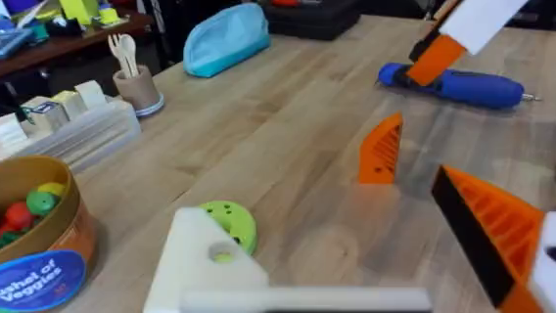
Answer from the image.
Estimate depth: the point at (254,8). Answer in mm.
about 762 mm
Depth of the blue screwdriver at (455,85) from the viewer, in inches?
about 21.2 in
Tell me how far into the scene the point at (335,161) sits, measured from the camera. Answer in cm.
about 46.5 cm
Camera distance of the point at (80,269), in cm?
about 32.6 cm
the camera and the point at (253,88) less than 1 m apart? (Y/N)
Y
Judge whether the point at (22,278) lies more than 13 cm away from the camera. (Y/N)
Y
